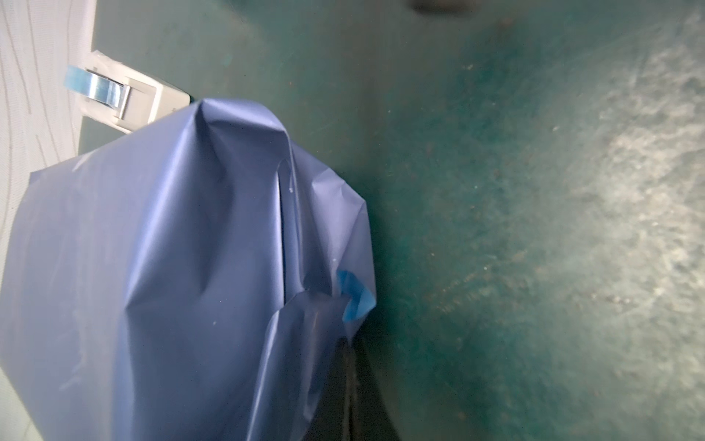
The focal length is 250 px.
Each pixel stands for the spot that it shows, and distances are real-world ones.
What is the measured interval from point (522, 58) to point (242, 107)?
0.109 m

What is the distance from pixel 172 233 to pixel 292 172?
0.039 metres

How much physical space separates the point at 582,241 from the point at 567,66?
61 mm

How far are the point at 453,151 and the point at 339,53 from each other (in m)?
0.089

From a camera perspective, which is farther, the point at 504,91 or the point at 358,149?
the point at 358,149

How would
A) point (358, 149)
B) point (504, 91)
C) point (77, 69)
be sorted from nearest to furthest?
point (504, 91), point (358, 149), point (77, 69)

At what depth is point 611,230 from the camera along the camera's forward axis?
83 millimetres

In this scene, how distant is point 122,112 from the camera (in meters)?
0.198

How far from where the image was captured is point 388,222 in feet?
0.399

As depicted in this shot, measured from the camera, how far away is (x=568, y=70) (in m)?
0.092

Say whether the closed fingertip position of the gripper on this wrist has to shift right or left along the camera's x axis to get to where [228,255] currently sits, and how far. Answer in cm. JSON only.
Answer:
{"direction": "left", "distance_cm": 3.6}

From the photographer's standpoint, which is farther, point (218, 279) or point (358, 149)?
point (358, 149)

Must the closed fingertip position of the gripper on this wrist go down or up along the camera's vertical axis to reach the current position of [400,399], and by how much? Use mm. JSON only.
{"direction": "down", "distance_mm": 28}

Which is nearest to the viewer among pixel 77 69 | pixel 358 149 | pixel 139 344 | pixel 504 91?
pixel 139 344

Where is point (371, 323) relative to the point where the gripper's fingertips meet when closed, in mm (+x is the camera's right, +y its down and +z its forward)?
(12, 0, 27)

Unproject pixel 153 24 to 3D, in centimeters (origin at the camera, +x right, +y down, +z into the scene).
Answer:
(-22.7, -20.6, 28.7)

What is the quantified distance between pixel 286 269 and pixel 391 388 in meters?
0.076

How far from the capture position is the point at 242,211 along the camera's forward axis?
7.9cm

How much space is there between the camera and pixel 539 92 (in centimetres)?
9.6

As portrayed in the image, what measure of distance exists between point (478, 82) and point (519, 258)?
7.1cm

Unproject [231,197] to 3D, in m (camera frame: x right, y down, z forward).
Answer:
(-0.037, -0.004, 0.077)

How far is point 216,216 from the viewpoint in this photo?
0.074 metres

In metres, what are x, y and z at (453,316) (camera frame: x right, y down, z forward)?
(0.044, 0.041, 0.104)

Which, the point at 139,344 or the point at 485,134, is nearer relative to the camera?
the point at 139,344

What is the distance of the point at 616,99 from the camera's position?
0.277ft

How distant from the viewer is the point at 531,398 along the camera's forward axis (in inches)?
3.52

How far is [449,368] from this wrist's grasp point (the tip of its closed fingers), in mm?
45
